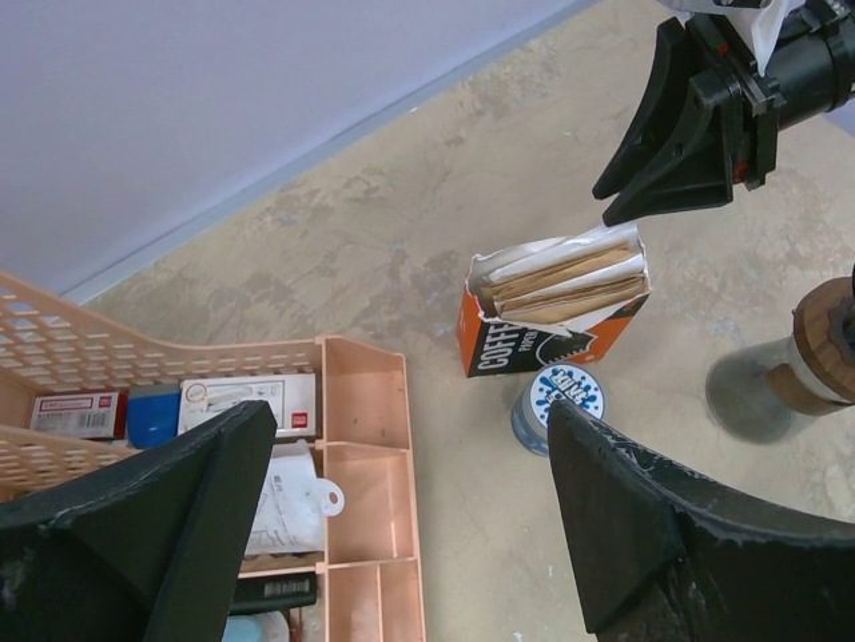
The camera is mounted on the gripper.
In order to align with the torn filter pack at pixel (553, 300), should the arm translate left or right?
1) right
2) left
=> 1)
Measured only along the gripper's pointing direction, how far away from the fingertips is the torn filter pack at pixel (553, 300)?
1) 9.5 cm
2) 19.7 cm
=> 2)
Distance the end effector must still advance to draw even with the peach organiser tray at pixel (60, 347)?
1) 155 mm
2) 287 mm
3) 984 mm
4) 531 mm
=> 1)
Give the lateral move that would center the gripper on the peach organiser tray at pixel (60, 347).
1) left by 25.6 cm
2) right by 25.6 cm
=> 1)
